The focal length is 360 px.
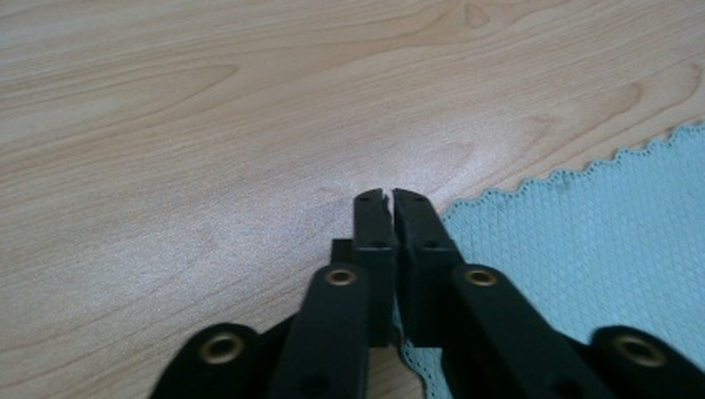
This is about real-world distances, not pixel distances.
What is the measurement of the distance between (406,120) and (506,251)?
0.057 m

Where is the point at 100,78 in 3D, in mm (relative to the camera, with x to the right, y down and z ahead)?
(-92, -44, 131)

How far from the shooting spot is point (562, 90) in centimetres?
14.5

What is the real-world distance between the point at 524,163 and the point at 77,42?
0.570 feet

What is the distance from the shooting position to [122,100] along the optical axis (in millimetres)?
128

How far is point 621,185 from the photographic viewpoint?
129 millimetres

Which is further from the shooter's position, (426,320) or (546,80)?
(546,80)

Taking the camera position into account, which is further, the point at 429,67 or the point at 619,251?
the point at 429,67

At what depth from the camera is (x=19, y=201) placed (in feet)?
0.362

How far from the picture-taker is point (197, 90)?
13.2cm

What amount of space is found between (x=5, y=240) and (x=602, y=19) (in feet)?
0.801

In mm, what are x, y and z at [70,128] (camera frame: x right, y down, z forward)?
(-96, -24, 122)

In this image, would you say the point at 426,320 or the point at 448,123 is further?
the point at 448,123

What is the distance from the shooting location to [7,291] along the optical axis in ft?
0.328

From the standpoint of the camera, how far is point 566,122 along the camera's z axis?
0.139m

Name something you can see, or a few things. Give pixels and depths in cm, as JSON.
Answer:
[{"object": "cloth", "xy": [562, 248], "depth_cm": 11.7}]

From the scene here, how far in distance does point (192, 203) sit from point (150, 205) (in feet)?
0.042

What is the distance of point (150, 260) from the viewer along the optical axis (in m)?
0.106
